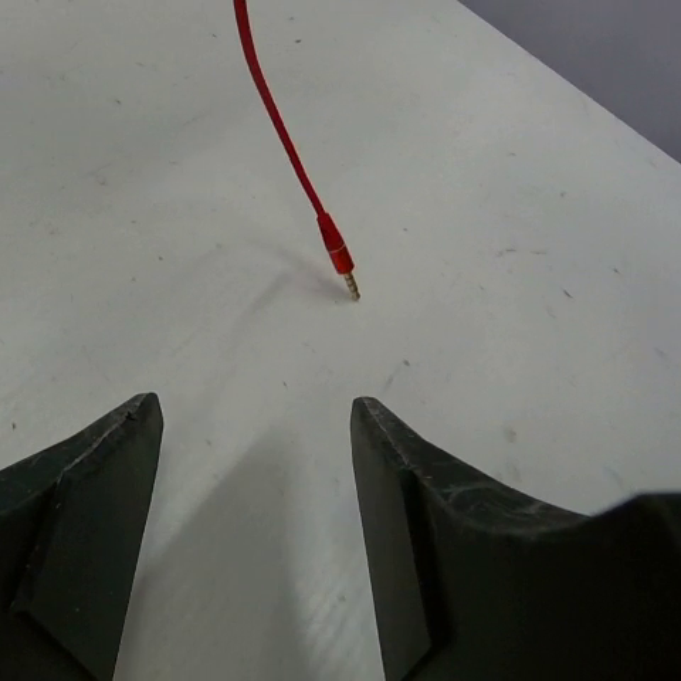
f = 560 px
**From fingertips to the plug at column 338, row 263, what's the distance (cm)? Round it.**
Something like 9 centimeters.

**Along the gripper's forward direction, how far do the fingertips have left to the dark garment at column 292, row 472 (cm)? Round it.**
I can't find the dark garment in this picture.

